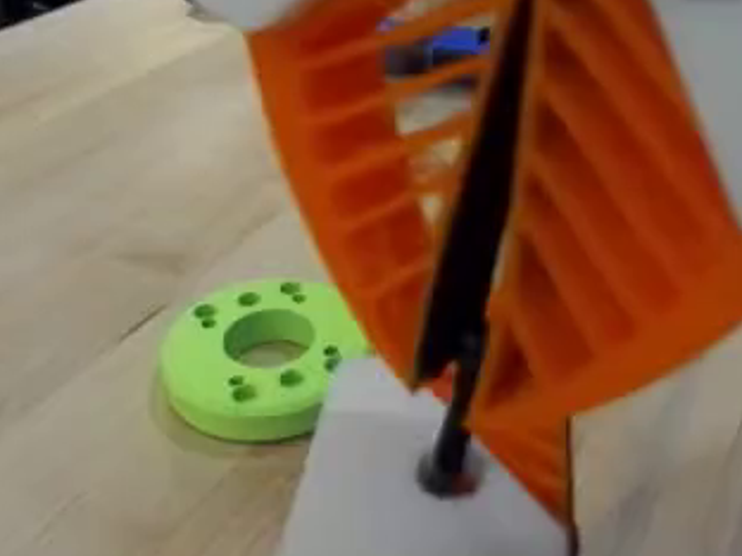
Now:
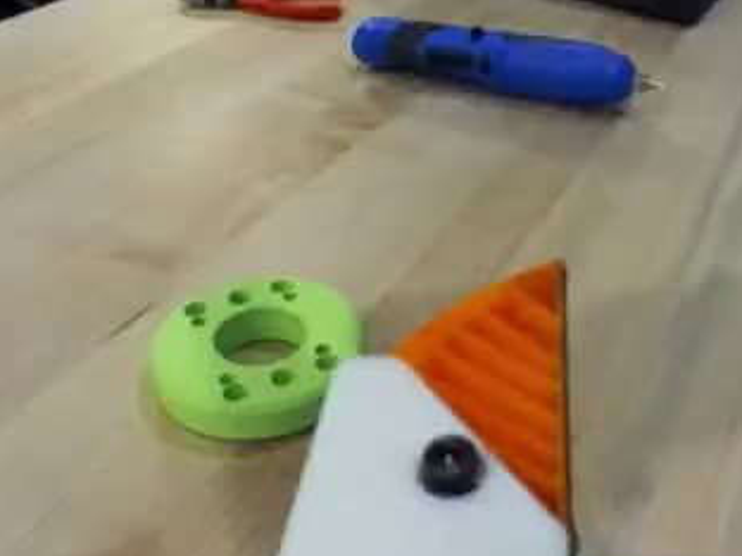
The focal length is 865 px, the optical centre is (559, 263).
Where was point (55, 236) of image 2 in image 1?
[67, 239]
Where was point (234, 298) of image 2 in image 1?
[243, 300]
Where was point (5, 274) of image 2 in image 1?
[18, 276]
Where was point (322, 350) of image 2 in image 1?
[330, 351]
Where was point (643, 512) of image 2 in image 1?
[650, 512]
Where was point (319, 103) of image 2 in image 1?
hidden
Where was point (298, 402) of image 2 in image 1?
[308, 403]
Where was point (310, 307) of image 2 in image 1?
[318, 309]
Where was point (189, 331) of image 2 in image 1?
[198, 332]
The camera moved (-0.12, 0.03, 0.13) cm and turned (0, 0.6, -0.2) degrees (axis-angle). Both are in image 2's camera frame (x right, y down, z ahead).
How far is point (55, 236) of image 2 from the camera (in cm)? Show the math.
Match in image 1: (67, 239)
Lens distortion: small
Without the rotation = (67, 239) rotated by (0, -0.6, 0.2) degrees = (55, 237)
Disparity in y = 237 − 236 = 1 px, too small to triangulate
Estimated depth ≈ 44.5 cm
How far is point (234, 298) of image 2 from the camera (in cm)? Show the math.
Match in image 1: (243, 300)
Lens distortion: small
Without the rotation = (243, 300) rotated by (0, -0.6, 0.2) degrees = (233, 299)
Disparity in x = 233 − 234 = -1 px, too small to triangulate
Estimated depth ≈ 39.6 cm
